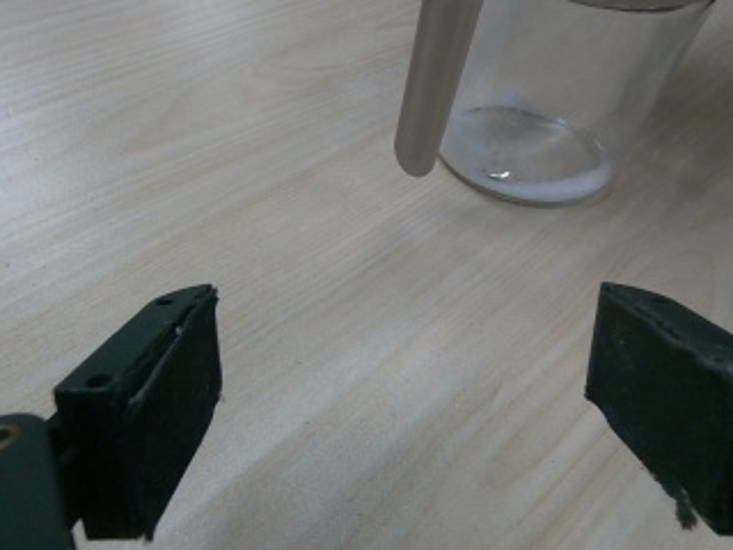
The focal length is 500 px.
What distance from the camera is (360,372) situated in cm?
14.5

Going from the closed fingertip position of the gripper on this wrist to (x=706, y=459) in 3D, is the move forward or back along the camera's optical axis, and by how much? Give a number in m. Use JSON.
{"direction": "back", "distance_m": 0.047}

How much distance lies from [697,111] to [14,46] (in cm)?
33.8

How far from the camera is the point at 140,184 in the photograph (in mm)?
185

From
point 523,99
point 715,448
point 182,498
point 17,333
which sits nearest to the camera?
point 715,448

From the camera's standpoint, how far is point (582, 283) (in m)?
0.172

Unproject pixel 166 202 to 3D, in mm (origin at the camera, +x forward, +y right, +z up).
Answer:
(180, -73, 26)

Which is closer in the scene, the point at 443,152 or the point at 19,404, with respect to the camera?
the point at 19,404

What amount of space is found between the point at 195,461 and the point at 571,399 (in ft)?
0.345

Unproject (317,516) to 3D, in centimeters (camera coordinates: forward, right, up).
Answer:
(12.0, -1.2, -5.8)

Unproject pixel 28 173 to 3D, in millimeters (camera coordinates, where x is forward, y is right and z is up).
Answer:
(184, -126, 38)

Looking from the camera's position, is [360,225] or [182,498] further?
[360,225]

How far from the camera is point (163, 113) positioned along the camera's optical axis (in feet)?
0.700

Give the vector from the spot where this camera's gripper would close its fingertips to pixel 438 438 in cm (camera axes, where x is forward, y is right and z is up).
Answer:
(2.1, 1.0, -3.7)

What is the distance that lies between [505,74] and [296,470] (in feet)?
0.447

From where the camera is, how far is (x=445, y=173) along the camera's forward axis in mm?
202

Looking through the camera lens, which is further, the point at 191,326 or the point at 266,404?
the point at 266,404

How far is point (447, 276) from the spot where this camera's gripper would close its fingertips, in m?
0.059

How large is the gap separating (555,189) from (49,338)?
6.95 inches

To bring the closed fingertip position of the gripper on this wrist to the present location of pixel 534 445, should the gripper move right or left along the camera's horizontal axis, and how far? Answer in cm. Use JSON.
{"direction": "right", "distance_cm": 3.6}

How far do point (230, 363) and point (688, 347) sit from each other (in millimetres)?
113

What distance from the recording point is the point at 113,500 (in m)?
0.064

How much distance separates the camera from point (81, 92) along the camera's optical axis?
0.218 meters

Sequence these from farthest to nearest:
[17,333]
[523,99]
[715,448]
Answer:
[523,99] → [17,333] → [715,448]

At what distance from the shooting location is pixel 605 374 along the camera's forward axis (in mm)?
89

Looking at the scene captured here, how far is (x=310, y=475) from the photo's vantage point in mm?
125

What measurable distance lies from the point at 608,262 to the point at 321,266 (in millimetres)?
103
